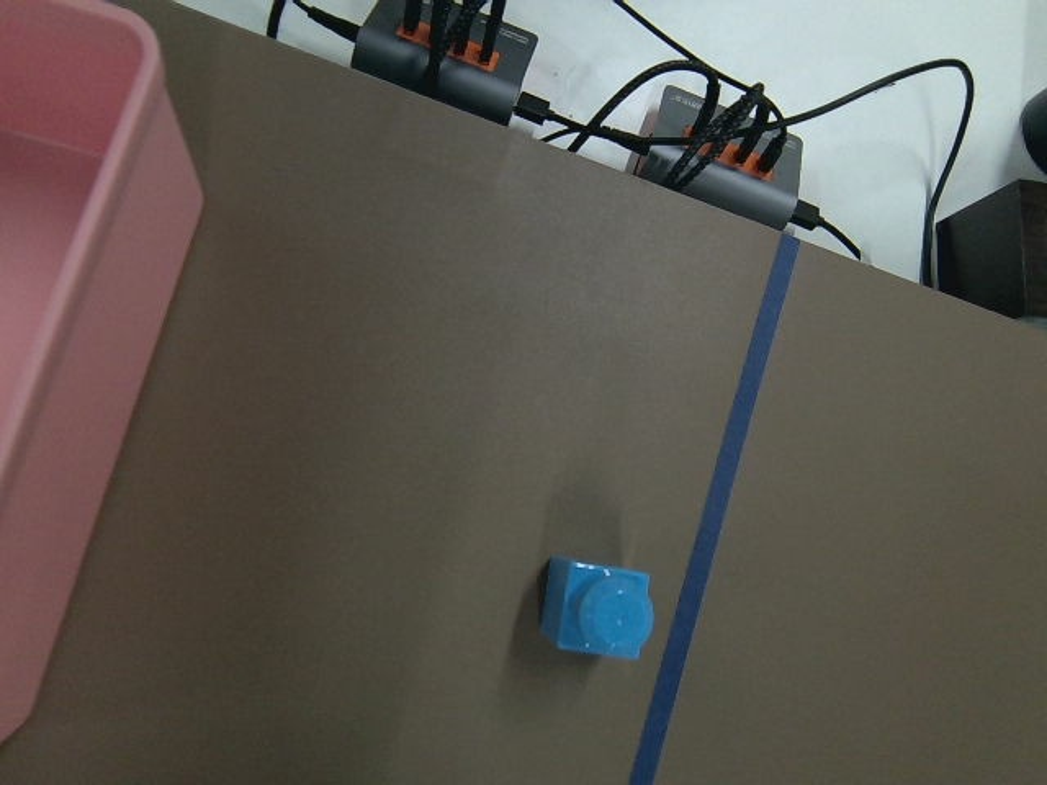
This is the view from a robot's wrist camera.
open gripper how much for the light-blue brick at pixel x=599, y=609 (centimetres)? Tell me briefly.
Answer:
That'd be about 3.2 centimetres.
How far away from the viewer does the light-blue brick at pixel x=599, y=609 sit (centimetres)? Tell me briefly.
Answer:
It's roughly 26.4 centimetres from the lens.
